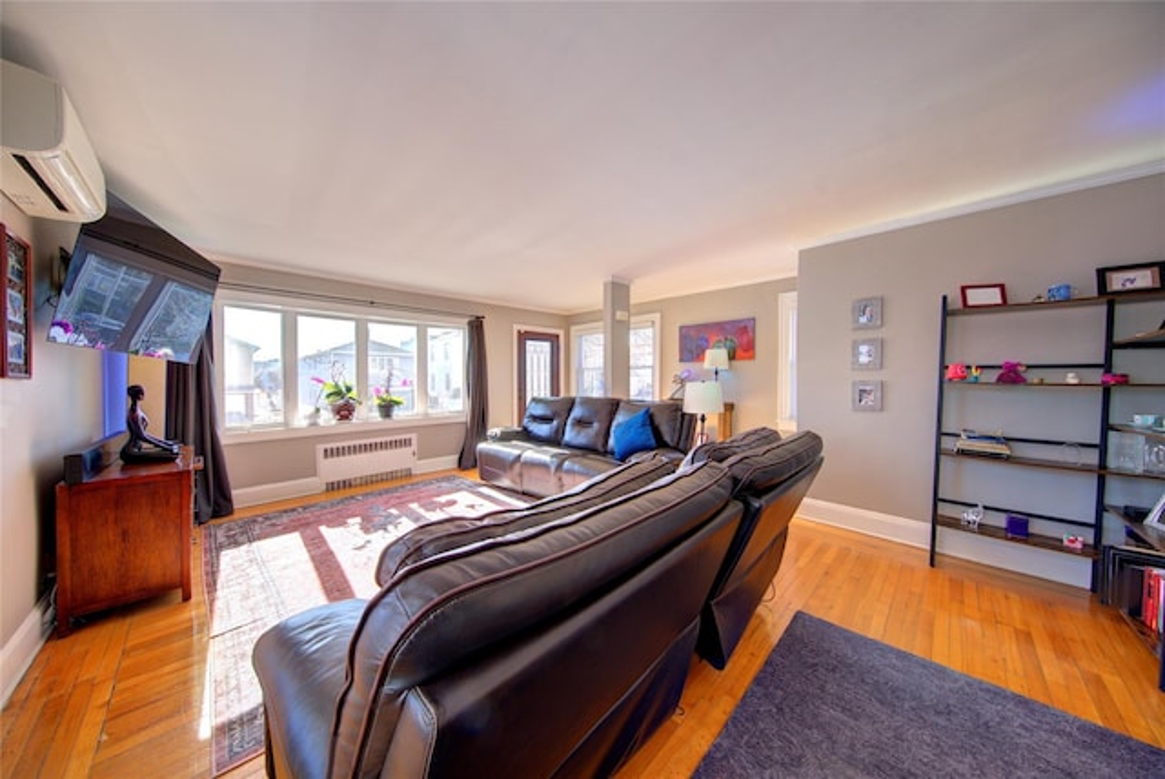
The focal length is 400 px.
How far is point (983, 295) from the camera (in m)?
2.477
